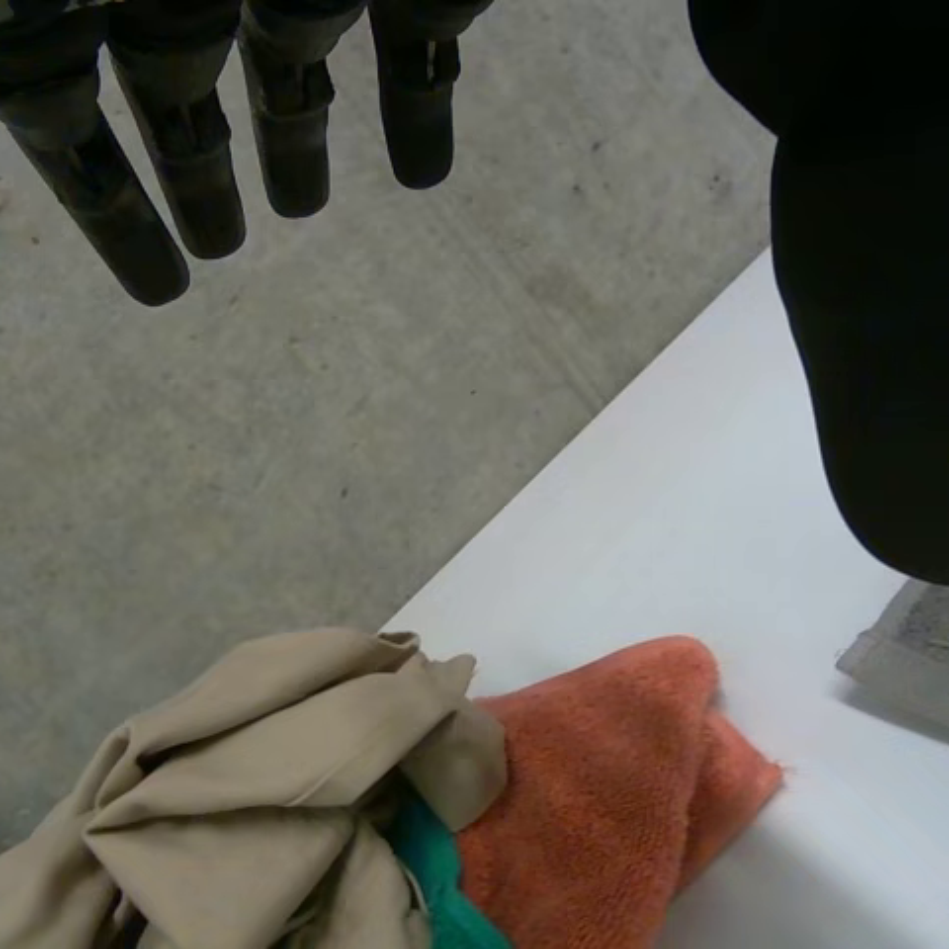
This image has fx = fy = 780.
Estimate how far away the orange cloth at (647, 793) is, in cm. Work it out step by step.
True size ~ 11.2 cm
Opposite edges: (461, 861), (761, 753)
Apparent size = sqrt((761 - 461)**2 + (861 - 753)**2) = 319 px
Distance = focal length * true size / apparent size = 780 * 11.2 / 319 = 27.4 cm
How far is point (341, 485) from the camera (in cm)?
60.2
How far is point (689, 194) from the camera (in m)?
0.67
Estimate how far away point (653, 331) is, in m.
0.67
